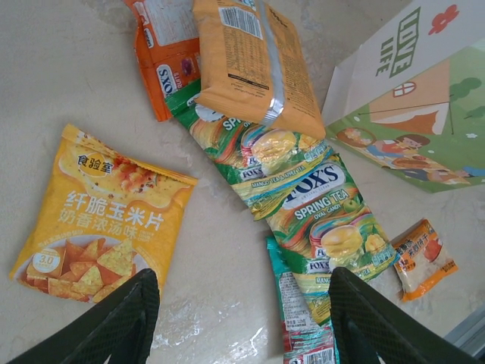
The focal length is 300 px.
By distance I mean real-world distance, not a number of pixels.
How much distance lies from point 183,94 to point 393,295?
0.37m

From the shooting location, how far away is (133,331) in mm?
83

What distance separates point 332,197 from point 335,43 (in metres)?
0.23

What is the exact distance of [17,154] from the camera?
0.28 meters

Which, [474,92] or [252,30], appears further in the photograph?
[252,30]

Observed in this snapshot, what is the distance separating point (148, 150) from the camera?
317mm

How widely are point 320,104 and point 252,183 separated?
0.17 metres

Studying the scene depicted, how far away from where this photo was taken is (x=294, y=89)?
300mm

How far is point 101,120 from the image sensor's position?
1.006ft

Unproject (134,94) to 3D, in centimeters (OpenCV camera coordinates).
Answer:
(-11.5, -9.3, 32.1)

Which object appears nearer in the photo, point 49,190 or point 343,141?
point 49,190

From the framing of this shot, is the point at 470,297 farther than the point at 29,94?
Yes

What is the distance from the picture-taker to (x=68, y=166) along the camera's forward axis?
0.27m

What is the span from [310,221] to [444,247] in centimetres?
22.6

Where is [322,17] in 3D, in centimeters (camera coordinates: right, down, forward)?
(11.9, -23.2, 41.9)

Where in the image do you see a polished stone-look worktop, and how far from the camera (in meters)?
[60, 69], 0.302 meters

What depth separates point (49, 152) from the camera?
28.7cm

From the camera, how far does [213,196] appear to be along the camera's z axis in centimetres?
33.2
